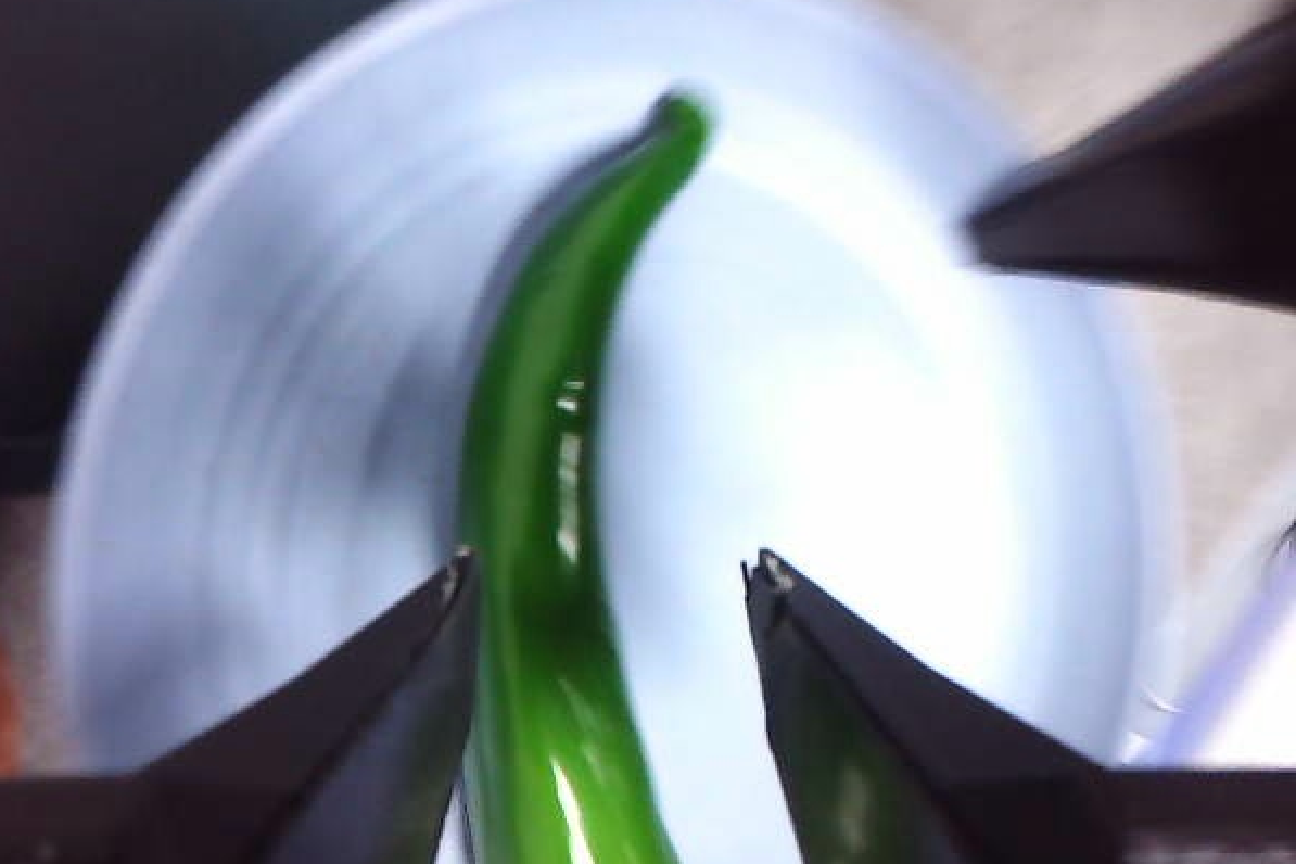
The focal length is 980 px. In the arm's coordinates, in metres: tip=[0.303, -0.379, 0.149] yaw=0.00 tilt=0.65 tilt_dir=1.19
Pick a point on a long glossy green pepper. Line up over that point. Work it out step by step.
Long glossy green pepper: at (565, 817)
Going straight down, the gripper lands at: (517, 599)
Offset right in the picture ≈ 0.012 m
Offset up in the picture ≈ -0.043 m
Picture right, in the arm's axes = (cos(yaw), sin(yaw)) = (cos(0.00), sin(0.00)) = (1.000, 0.000)
Picture up, in the arm's axes = (-sin(yaw), cos(yaw)) = (0.000, 1.000)
Move = offset right × picture right + offset up × picture up = 0.012 × (1.000, 0.000) + (-0.043) × (0.000, 1.000) = (0.012, -0.043) m
New position = tip + move = (0.303, -0.379) + (0.012, -0.043) = (0.315, -0.422) m
Length of the move = √(0.012² + (-0.043)²) = 0.045 m
Already lined up (within 0.02 m)? 0.045 ≥ 0.02, so no
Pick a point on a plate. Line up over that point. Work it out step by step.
Plate: at (858, 404)
Going straight down, the gripper lands at: (517, 599)
Offset right in the picture ≈ 0.087 m
Offset up in the picture ≈ 0.048 m
Picture right, in the arm's axes = (cos(yaw), sin(yaw)) = (cos(0.00), sin(0.00)) = (1.000, 0.000)
Picture up, in the arm's axes = (-sin(yaw), cos(yaw)) = (0.000, 1.000)
Move = offset right × picture right + offset up × picture up = 0.087 × (1.000, 0.000) + 0.048 × (0.000, 1.000) = (0.087, 0.048) m
New position = tip + move = (0.303, -0.379) + (0.087, 0.048) = (0.390, -0.331) m
Length of the move = √(0.087² + 0.048²) = 0.099 m
Already lined up (within 0.02 m)? 0.099 ≥ 0.02, so no
